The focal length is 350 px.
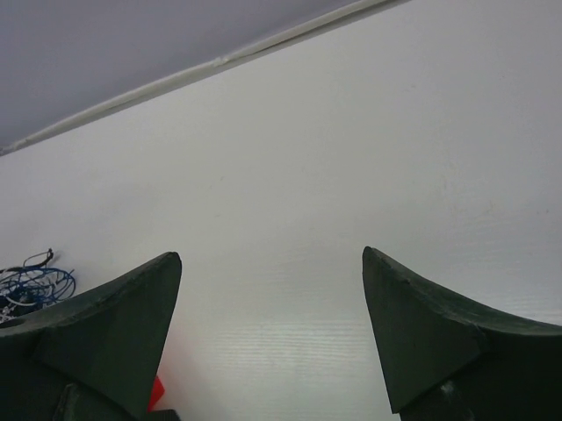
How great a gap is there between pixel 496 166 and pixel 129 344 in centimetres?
31.7

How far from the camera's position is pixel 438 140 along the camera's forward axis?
33.3 centimetres

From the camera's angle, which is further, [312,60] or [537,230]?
[312,60]

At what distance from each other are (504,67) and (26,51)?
66.9cm

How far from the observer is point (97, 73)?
58.8 cm

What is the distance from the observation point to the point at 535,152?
0.292 m

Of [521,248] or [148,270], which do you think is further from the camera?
[521,248]

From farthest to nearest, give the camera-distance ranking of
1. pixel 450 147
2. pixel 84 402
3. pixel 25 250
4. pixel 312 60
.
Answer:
pixel 25 250 > pixel 312 60 > pixel 450 147 > pixel 84 402

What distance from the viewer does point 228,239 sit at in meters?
0.391

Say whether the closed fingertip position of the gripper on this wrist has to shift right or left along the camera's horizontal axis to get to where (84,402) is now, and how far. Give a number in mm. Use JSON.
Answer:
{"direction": "left", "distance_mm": 39}

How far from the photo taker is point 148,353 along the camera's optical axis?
0.112 metres

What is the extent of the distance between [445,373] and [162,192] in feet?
1.467

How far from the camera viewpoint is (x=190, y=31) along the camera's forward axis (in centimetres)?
51.3

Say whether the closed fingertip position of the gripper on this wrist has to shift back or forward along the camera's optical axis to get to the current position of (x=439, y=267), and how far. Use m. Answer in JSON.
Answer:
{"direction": "forward", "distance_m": 0.139}

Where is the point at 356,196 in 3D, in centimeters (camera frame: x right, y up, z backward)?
(7.4, 1.7, -34.6)

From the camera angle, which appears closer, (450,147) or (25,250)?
(450,147)

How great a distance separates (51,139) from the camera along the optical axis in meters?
0.671

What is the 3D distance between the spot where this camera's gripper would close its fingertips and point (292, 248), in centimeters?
20.6

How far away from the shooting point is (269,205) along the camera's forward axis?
387mm

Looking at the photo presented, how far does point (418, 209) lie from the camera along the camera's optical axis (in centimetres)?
31.5

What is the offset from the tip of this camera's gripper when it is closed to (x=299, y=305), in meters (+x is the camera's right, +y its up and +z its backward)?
(0.021, -0.068, -0.177)

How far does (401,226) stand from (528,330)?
0.853ft

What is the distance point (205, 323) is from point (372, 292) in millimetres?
270

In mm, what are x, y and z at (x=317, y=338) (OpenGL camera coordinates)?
(31, -112, -307)

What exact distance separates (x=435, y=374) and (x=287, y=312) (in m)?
0.258

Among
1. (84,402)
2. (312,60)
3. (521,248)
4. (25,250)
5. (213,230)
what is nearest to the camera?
(84,402)

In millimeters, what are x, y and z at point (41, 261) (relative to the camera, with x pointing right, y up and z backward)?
(-366, -74, -522)
